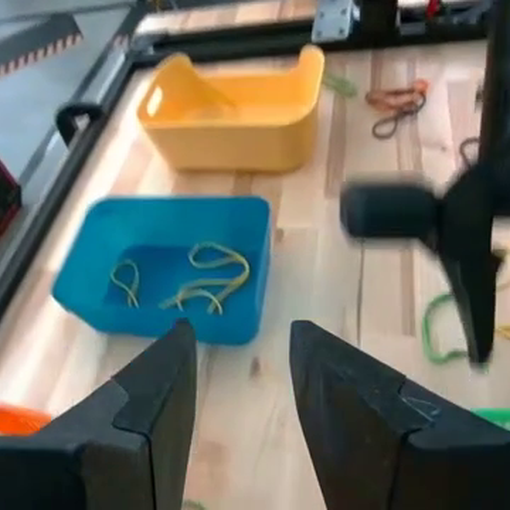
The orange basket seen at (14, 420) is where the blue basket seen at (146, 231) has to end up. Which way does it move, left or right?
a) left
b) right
a
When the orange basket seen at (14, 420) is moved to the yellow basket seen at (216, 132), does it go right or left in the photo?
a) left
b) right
b
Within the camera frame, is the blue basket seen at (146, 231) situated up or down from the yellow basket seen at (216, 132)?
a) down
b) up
a
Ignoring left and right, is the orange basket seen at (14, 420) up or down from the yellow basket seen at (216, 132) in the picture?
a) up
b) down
b
